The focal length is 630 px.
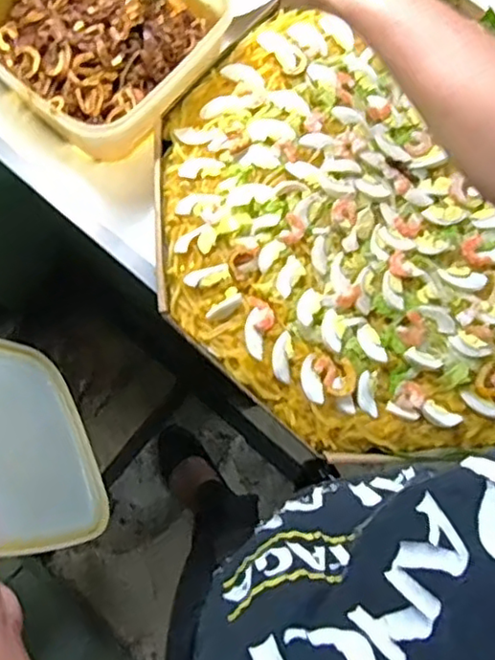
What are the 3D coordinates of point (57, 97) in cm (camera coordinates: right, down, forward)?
(-19.1, -23.4, 59.2)

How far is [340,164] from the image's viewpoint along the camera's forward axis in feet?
1.93

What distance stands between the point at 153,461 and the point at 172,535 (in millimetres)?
140

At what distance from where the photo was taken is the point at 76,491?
63.1 cm

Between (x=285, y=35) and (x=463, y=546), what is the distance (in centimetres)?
50.6

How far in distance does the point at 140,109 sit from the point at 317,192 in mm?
185

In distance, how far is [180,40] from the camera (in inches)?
23.52

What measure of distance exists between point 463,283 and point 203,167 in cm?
26.4

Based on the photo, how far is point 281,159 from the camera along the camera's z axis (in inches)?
23.03

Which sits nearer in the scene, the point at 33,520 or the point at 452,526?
the point at 452,526

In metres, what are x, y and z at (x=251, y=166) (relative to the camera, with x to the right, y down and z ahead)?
(0.004, -0.156, 0.582)

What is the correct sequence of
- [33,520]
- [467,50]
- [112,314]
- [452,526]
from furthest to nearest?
[112,314], [33,520], [467,50], [452,526]

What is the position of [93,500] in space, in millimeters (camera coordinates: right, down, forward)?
(-154, 165, 647)

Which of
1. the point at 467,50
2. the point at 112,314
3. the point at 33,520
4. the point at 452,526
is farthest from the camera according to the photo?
the point at 112,314

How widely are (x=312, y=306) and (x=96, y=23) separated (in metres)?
0.35

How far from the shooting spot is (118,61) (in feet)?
1.92

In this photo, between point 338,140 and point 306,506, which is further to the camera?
point 338,140

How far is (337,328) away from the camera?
57.5 cm

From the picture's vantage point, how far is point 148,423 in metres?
1.31

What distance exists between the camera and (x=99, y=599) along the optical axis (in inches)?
49.19

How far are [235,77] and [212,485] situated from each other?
80.8 centimetres

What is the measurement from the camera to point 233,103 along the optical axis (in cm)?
59.3

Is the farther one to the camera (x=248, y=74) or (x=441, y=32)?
(x=248, y=74)
